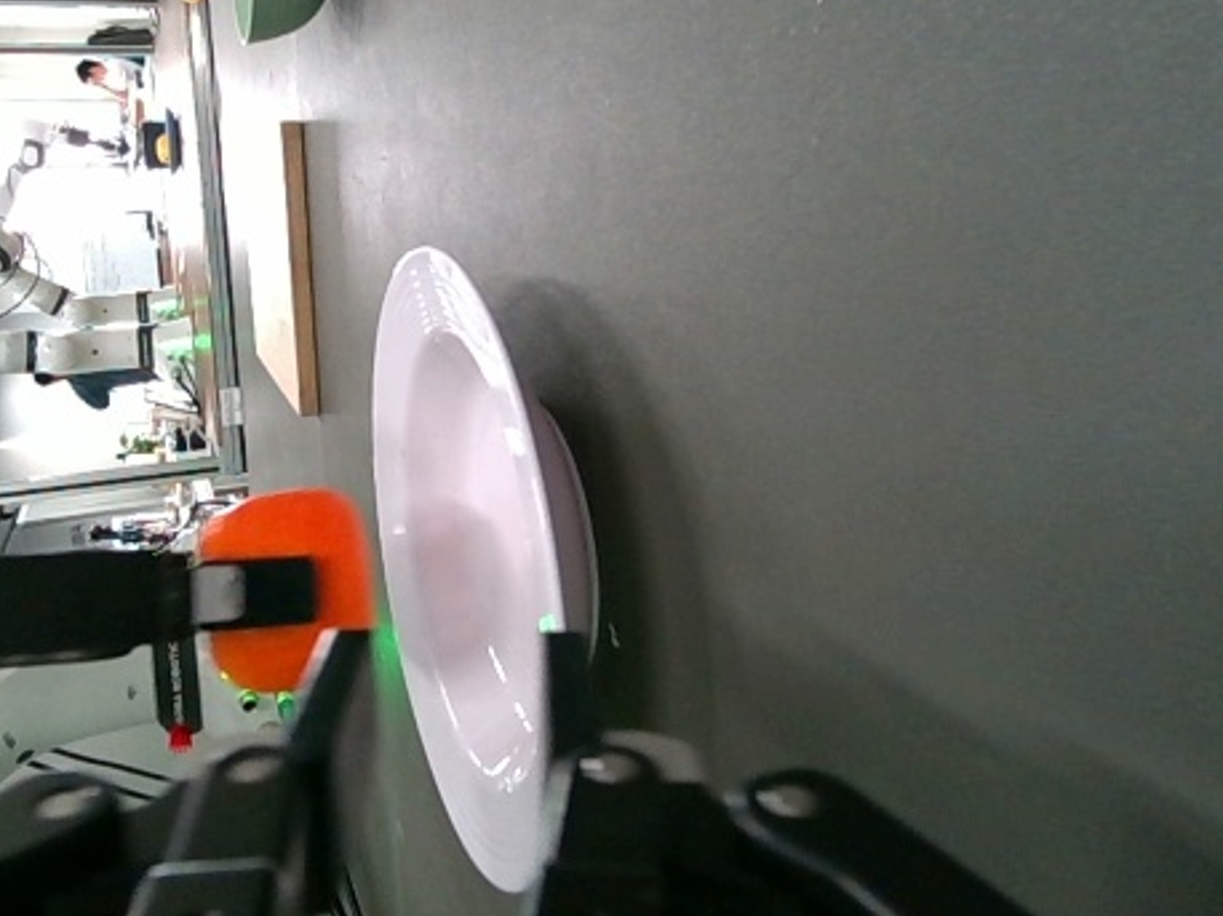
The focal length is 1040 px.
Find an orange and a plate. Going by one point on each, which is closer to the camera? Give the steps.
Orange: pixel (324, 535), depth ≈ 37.8 cm
Plate: pixel (452, 498), depth ≈ 42.6 cm
Comparison: 37.8 < 42.6
Answer: orange
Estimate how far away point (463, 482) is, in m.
0.416
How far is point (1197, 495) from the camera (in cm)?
13.6
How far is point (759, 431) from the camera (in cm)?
23.5
